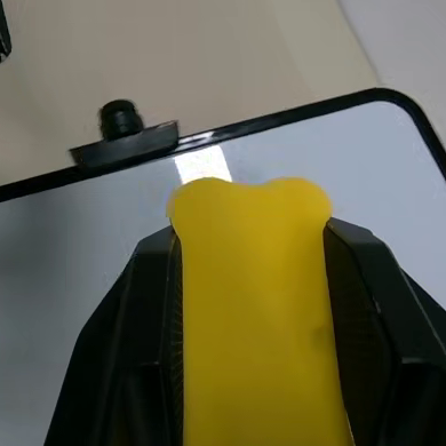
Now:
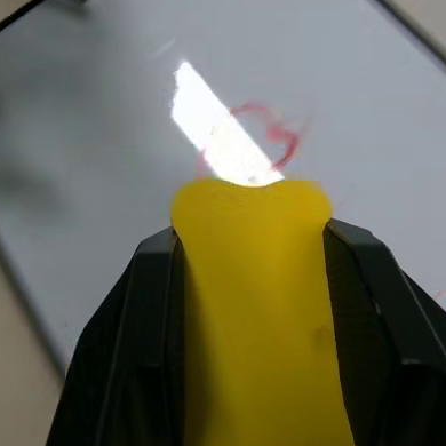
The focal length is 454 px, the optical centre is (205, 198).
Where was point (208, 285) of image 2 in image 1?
moved
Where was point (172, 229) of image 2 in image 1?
on the gripper
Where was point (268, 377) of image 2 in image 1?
moved
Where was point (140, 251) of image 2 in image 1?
on the gripper
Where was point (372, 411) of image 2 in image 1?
on the gripper
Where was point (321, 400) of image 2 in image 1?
moved
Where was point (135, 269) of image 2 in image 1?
on the gripper
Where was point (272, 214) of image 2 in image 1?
moved
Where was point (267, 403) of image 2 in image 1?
moved
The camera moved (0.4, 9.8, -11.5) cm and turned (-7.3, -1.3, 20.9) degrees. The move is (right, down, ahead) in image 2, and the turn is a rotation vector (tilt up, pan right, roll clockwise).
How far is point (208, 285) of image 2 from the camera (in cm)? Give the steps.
Same point in image 1: it moved, so can't triangulate
Depth by eye ≈ 9.1 cm
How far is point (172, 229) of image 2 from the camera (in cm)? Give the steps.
Same point in image 1: it moves with the camera, so can't triangulate
Depth by eye ≈ 9.8 cm
